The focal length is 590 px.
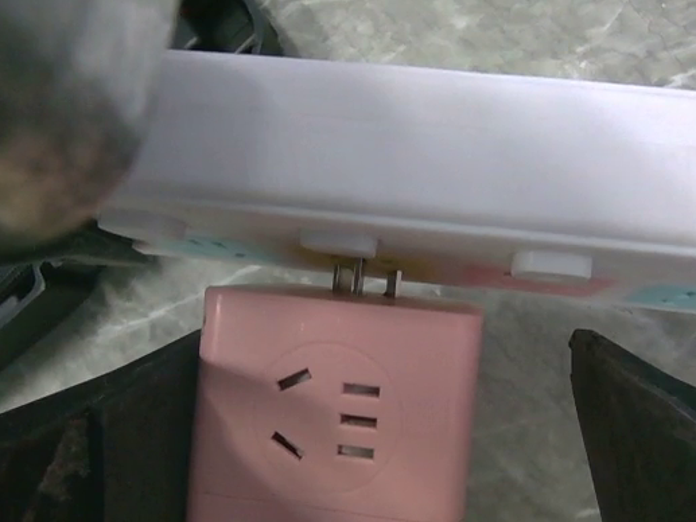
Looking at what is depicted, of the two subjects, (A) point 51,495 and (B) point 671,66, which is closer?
(A) point 51,495

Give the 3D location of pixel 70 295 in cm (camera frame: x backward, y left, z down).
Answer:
(-28.1, 12.5, 1.6)

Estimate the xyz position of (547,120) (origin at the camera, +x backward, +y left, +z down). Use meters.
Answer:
(-0.097, -0.034, -0.024)

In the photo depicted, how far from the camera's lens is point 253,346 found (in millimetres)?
125

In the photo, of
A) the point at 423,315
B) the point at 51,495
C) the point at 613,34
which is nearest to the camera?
the point at 51,495

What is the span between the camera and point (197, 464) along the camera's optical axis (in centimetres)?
12.7

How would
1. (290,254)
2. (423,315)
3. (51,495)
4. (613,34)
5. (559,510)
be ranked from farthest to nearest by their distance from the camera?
(613,34), (559,510), (290,254), (423,315), (51,495)

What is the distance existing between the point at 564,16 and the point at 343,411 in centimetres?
19.0

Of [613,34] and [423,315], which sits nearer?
[423,315]

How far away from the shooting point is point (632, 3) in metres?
0.218

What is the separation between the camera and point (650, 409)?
0.087 meters

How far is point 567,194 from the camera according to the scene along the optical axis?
95mm

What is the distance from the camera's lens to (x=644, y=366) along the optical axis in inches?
4.11

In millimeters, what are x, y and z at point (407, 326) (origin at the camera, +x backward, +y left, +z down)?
(-118, -12, 13)

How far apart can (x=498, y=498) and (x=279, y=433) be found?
113 millimetres

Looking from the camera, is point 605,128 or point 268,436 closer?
point 605,128

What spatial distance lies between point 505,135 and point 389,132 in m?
0.020

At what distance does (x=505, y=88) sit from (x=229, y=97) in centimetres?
4.9

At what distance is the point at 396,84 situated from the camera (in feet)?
0.337

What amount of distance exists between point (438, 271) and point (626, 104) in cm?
5.6

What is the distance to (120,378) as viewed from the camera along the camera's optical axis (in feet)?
0.355

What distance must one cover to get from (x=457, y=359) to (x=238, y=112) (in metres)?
0.063

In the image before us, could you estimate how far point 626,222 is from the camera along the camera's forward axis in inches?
3.65
